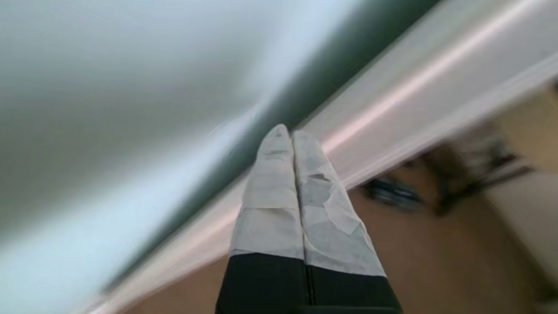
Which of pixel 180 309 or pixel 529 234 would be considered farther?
pixel 529 234

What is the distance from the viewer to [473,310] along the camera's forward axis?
4.729ft

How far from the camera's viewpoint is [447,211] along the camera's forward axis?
167.2cm

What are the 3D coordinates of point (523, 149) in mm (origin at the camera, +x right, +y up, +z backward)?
(918, 30, -1356)

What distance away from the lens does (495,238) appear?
5.860ft

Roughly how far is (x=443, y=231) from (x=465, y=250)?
0.146m

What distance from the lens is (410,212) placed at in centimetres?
152.1

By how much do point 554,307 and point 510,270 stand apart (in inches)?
12.47

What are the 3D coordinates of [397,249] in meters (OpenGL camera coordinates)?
(0.458, -0.360, -1.374)

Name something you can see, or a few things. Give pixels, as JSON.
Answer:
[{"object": "sliding wardrobe door", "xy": [45, 140]}]

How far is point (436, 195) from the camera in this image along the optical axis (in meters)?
1.690

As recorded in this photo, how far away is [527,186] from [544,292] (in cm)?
52.5

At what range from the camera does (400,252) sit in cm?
137.5

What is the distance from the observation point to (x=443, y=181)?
1.780 m

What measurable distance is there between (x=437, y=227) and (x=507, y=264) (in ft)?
1.585

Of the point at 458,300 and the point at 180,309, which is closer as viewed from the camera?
the point at 180,309

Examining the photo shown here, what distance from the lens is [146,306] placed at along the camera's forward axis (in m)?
0.803
